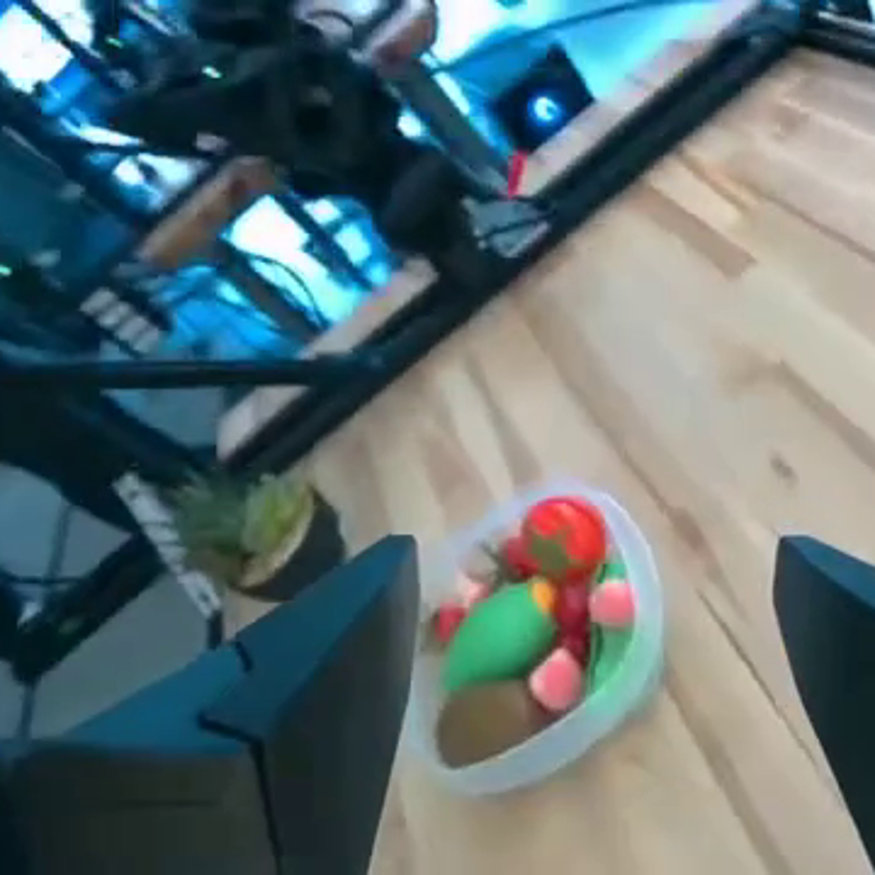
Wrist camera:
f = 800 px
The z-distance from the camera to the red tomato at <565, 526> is 18.2 in.
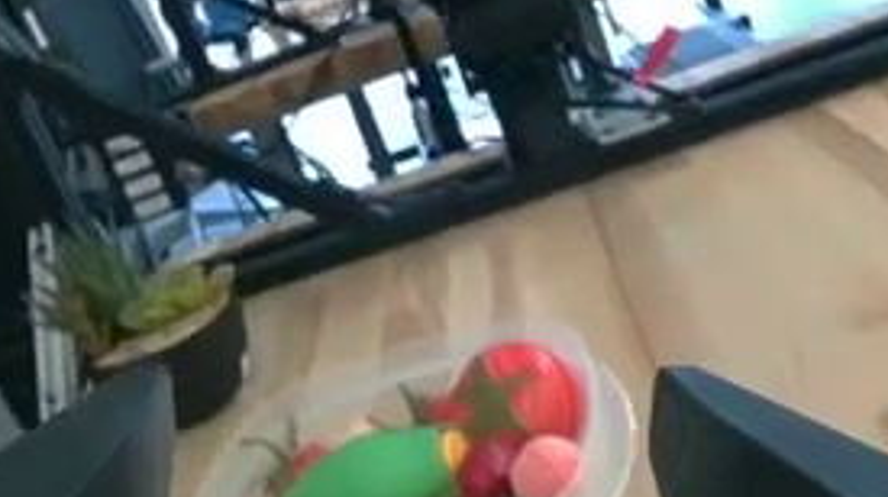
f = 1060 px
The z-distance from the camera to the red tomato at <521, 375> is 16.2 in.
